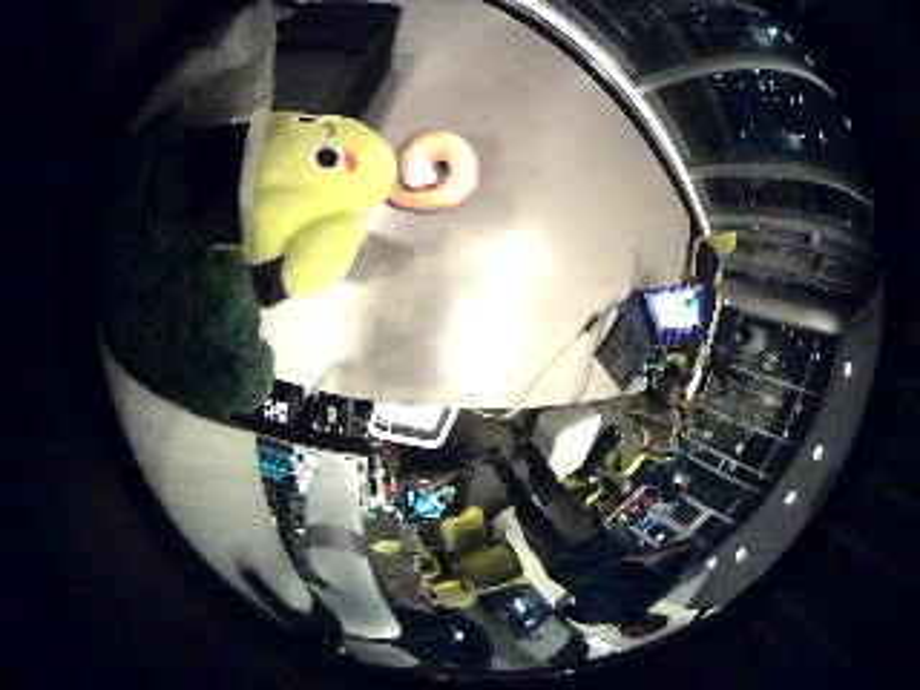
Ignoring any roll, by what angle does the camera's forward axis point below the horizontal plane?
60°
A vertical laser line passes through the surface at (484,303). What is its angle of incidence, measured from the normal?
0°
